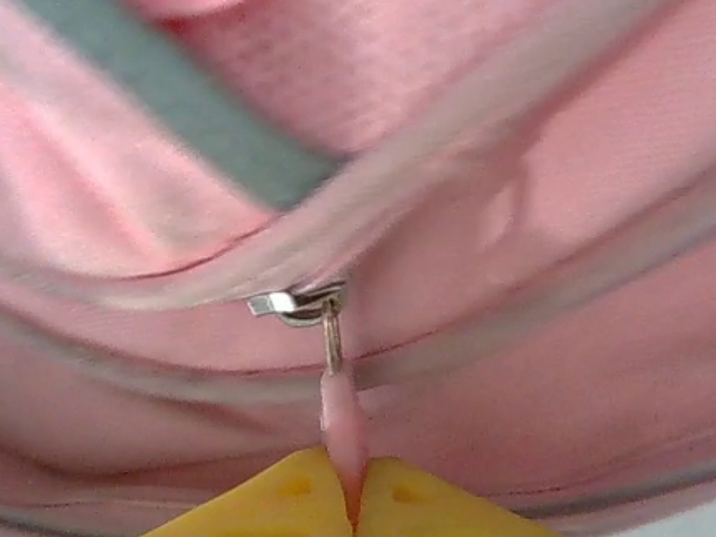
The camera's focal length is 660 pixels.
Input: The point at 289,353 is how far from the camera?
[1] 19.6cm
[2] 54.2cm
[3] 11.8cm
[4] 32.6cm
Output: [3] 11.8cm
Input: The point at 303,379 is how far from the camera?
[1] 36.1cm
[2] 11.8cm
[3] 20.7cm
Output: [2] 11.8cm
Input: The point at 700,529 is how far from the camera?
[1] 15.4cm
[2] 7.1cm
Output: [1] 15.4cm
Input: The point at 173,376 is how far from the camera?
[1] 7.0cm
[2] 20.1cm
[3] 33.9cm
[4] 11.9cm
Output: [4] 11.9cm
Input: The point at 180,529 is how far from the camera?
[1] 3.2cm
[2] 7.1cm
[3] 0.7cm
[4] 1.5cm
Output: [2] 7.1cm
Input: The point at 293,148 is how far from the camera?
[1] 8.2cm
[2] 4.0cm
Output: [1] 8.2cm
